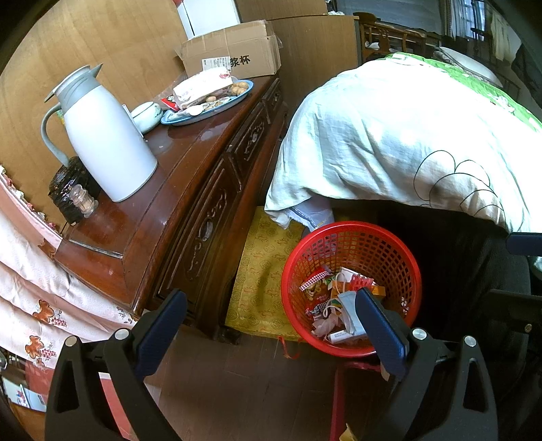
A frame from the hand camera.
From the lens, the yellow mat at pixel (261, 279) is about 49.6 cm away.
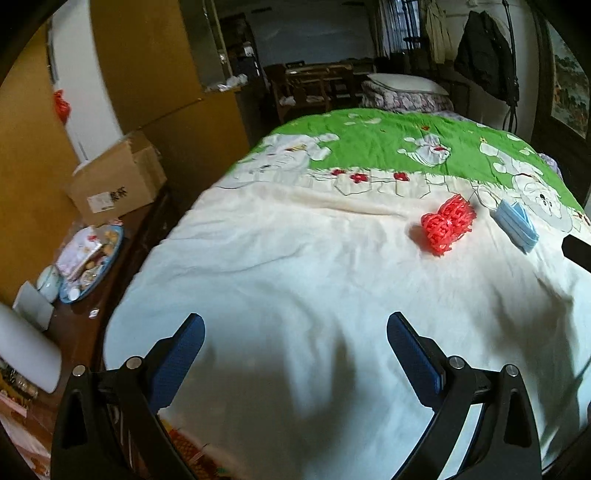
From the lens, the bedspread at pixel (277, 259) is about 24.5 cm away.
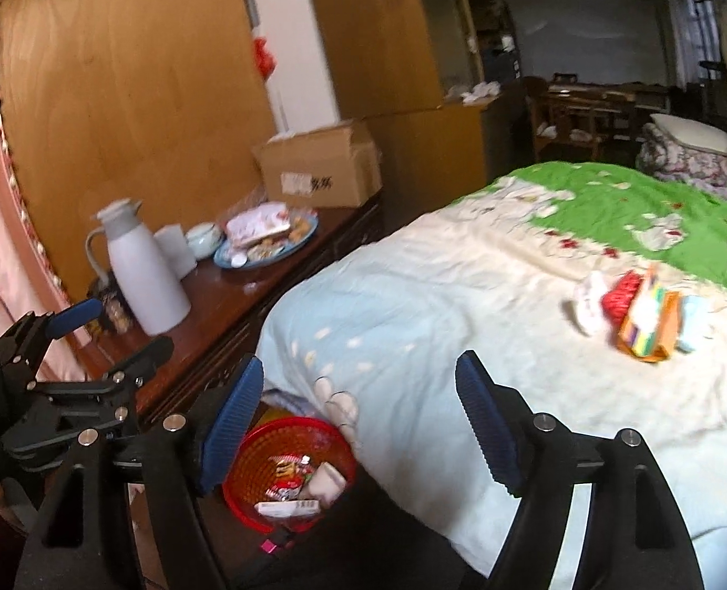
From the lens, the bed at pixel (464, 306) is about 35.9 cm away.
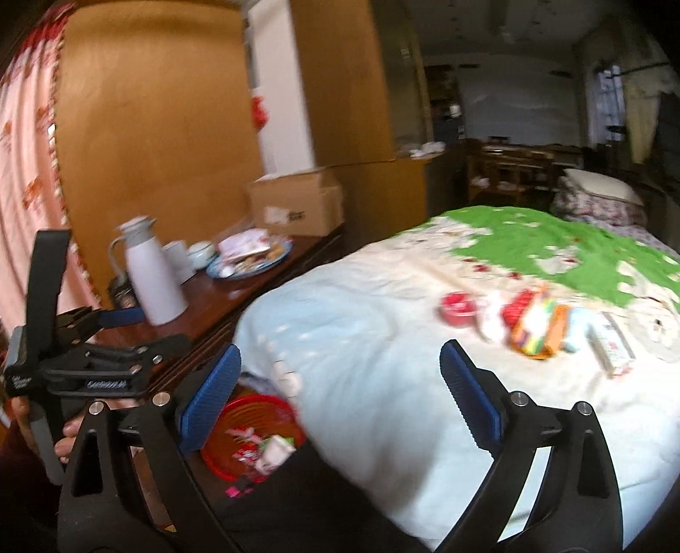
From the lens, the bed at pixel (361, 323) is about 37.8 cm away.
